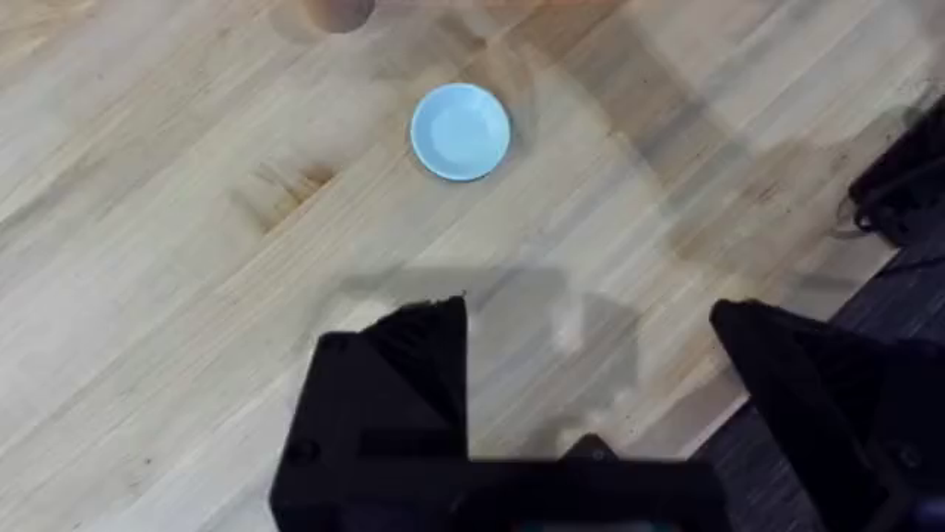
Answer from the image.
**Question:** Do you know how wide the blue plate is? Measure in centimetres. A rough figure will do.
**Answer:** Maybe 8 cm.

